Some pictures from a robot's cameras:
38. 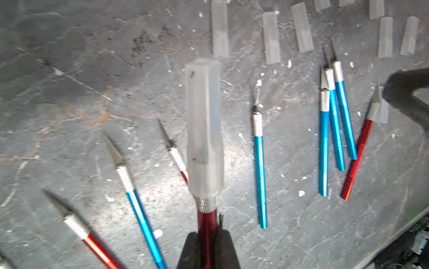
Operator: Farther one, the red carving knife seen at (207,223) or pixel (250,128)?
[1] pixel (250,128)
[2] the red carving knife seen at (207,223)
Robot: 1
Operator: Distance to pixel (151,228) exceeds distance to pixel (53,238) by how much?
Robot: 1.1 inches
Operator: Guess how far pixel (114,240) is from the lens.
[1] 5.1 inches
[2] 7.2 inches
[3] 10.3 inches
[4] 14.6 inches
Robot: 2
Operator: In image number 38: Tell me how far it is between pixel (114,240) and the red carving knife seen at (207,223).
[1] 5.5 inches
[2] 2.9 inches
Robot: 1
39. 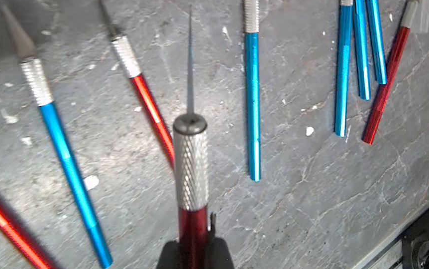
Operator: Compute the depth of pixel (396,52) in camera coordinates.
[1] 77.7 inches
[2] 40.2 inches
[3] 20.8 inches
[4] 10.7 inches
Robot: 4
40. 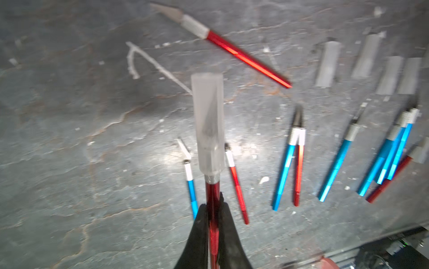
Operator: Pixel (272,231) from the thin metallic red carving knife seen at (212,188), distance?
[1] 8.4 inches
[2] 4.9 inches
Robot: 1
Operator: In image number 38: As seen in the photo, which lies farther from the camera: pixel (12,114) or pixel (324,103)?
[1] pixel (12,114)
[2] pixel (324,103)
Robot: 2
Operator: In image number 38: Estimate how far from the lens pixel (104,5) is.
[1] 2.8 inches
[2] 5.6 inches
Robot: 2
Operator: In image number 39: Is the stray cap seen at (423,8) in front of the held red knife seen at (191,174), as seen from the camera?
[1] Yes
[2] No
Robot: 2
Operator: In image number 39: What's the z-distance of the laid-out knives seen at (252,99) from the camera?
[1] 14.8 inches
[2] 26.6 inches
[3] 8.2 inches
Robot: 3
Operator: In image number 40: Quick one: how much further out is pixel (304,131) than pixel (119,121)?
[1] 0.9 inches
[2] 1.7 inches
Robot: 2
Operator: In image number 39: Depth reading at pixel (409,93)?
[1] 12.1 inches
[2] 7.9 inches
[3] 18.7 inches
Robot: 1
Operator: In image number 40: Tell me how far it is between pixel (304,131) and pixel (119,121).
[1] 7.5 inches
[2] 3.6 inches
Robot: 1
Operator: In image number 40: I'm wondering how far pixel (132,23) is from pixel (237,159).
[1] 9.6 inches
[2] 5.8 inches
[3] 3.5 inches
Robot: 2
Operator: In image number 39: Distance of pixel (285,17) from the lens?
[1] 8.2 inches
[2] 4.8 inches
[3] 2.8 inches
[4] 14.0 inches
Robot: 1
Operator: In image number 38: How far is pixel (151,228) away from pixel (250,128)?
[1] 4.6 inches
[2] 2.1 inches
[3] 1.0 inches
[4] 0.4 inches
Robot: 1
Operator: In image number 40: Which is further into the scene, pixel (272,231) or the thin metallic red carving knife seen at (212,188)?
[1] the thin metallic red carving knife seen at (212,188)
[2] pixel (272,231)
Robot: 2
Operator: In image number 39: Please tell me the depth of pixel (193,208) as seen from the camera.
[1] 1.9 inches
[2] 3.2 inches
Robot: 2
